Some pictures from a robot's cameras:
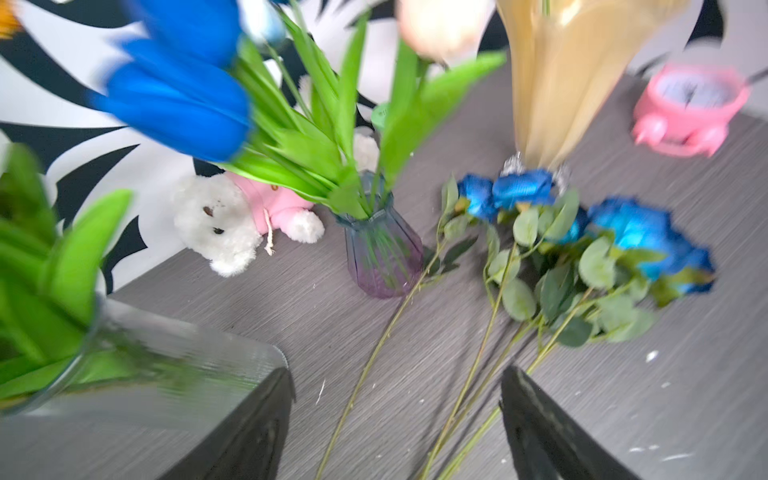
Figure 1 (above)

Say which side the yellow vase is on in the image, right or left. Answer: right
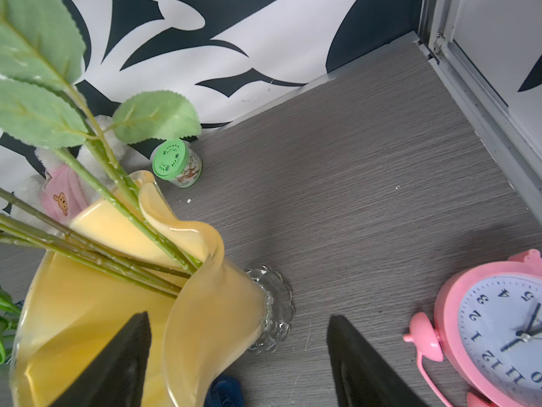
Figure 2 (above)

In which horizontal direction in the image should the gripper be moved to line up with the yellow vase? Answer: left
